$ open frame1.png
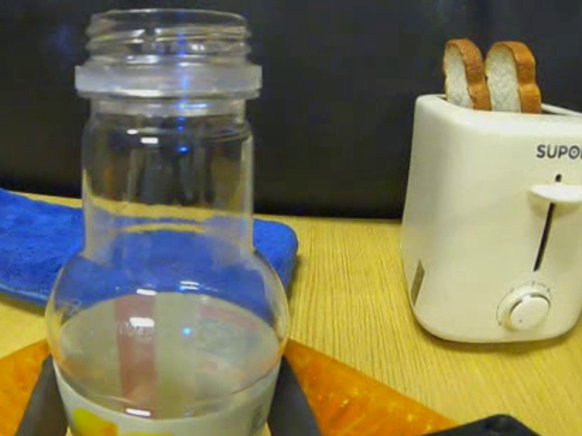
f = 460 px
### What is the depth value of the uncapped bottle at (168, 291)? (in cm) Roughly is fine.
9

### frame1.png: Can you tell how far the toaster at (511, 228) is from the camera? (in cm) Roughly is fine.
24

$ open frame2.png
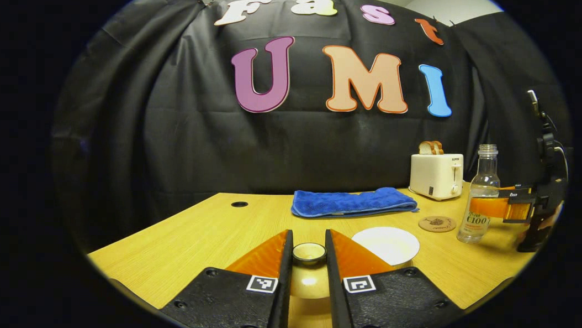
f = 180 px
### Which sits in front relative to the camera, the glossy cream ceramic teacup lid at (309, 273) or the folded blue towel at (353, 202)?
glossy cream ceramic teacup lid

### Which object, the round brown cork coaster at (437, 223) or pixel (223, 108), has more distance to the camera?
pixel (223, 108)

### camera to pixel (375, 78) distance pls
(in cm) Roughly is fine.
55

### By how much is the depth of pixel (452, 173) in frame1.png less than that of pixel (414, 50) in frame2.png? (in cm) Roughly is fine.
26

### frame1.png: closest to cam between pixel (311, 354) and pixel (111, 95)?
pixel (111, 95)

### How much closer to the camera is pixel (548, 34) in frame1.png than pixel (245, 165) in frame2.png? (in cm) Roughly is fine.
26

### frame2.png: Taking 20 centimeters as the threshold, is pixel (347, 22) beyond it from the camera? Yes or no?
Yes

